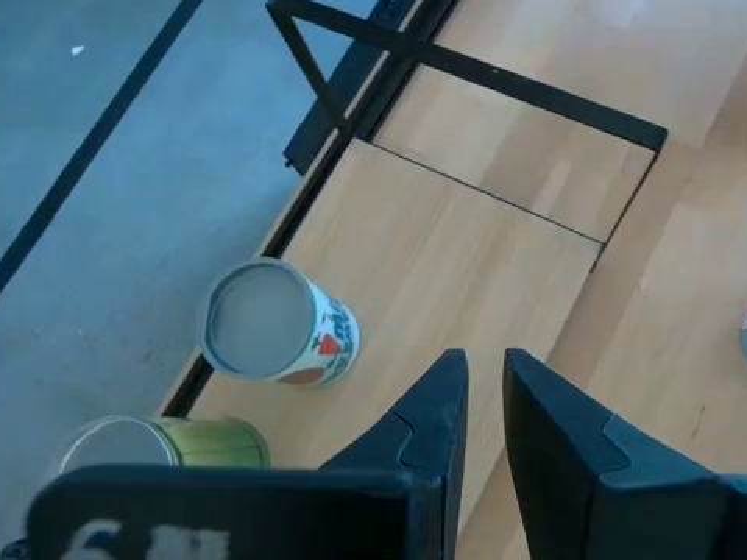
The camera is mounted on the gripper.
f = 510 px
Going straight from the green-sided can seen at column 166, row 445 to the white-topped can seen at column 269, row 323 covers 7.5 centimeters.
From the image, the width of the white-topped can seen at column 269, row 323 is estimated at 6.1 centimeters.
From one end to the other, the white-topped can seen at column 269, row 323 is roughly 9.6 centimeters.
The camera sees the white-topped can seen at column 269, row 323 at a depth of 26.7 centimeters.
